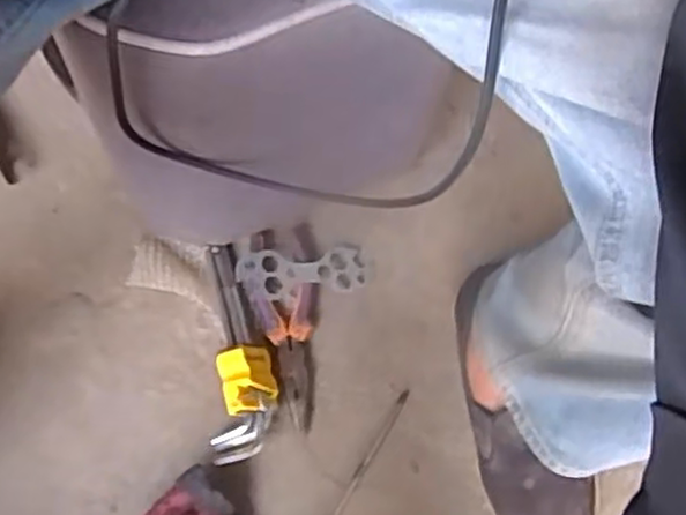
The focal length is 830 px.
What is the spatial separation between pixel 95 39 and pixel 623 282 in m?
0.345

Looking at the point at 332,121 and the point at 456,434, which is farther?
the point at 456,434

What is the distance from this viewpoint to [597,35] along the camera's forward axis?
34.8 centimetres

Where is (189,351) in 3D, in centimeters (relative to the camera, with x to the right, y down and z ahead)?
(-13.5, 8.3, 73.6)

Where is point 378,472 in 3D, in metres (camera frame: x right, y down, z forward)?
(0.030, 0.184, 0.708)

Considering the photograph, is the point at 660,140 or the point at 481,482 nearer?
the point at 660,140

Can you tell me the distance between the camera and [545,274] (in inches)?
20.62

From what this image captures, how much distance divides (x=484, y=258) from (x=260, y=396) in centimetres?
26.3

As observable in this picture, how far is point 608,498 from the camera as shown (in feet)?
2.307

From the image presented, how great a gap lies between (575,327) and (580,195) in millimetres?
98

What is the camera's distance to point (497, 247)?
0.808 m

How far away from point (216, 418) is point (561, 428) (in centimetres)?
28.8

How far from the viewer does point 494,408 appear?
2.185 ft

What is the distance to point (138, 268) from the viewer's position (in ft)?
2.454

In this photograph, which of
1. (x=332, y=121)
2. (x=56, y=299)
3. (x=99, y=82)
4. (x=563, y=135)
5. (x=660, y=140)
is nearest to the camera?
(x=660, y=140)

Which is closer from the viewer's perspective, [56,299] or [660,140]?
[660,140]

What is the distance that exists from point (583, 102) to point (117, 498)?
51.5 cm

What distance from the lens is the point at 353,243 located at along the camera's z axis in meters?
0.781

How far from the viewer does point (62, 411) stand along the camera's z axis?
719 millimetres

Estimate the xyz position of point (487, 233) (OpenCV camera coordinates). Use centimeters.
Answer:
(14.1, -2.3, 80.9)

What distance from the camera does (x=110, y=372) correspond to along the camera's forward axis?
0.735 m

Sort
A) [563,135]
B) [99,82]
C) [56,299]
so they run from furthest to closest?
1. [56,299]
2. [99,82]
3. [563,135]

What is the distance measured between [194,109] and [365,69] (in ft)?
0.412
